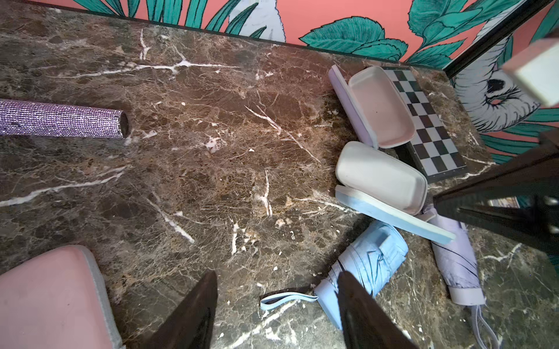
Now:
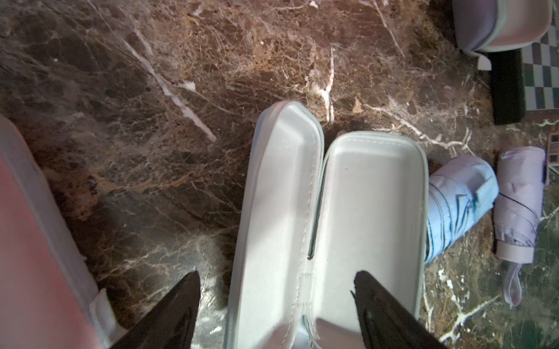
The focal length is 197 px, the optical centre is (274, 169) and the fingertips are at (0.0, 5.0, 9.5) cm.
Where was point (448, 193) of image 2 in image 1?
[361, 251]
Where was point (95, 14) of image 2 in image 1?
[134, 189]
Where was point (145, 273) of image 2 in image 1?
[149, 337]
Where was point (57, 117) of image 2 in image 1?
[111, 245]
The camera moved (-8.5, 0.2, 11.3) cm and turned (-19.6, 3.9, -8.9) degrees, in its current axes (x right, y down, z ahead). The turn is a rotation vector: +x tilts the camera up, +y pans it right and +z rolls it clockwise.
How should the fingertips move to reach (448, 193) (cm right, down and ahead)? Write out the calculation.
Same point in image 1: (361, 251)
Lens distortion: small
With the camera's turn undone = (361, 251) rotated by (19.6, -3.9, 8.9) degrees = (332, 188)
Shift in x = 332 - 448 = -116 px
Pixels from centre = 332 - 274 = 58 px
Depth = (focal length * move right - pixels from centre * move ahead) / shift = (197 * (-8.5) - 58 * 11.3) / (-116) = (-1674.5 - 655.4) / (-116) = -2329.9 / (-116) = 20.1 cm
Right of the camera ≈ 17.9 cm
Down from the camera ≈ 2.3 cm
From the fingertips = (right, down, depth) - fingertips = (17.9, 2.3, 20.1) - (0.0, 5.0, 9.5) = (17.9, -2.7, 10.6) cm
Between the fingers? no
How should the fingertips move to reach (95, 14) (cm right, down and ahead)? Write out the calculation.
Same point in image 1: (134, 189)
Lens distortion: small, but non-square pixels can throw off triangulation
Depth by eye ≈ 12.7 cm
Right of the camera ≈ -11.6 cm
Down from the camera ≈ -9.4 cm
From the fingertips = (right, down, depth) - fingertips = (-11.6, -9.4, 12.7) - (0.0, 5.0, 9.5) = (-11.6, -14.4, 3.2) cm
Between the fingers? no
